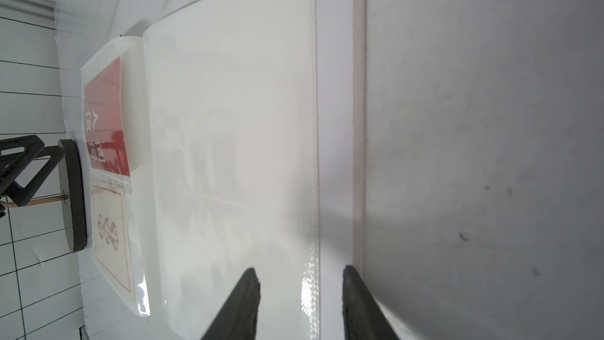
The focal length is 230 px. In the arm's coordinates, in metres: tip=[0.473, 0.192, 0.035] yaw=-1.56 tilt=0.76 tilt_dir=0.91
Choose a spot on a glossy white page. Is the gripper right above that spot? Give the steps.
Glossy white page: pixel (230, 72)
Going straight down, the gripper lands at: (316, 267)
Gap right in the image ~ -0.052 m
Gap up in the image ~ 0.090 m
Image right, in the arm's axes = (cos(yaw), sin(yaw)) = (cos(-1.56), sin(-1.56)) = (0.011, -1.000)
Image up, in the arm's axes = (-sin(yaw), cos(yaw)) = (1.000, 0.011)
Move = gap right * image right + gap up * image up = -0.052 * (0.011, -1.000) + 0.090 * (1.000, 0.011) = (0.089, 0.053) m
Target = tip + move = (0.473, 0.192) + (0.089, 0.053) = (0.562, 0.245) m
Length of the move = sqrt(0.089**2 + 0.053**2) = 0.104 m
Lined up (within 0.02 m)? 0.104 >= 0.02, so no
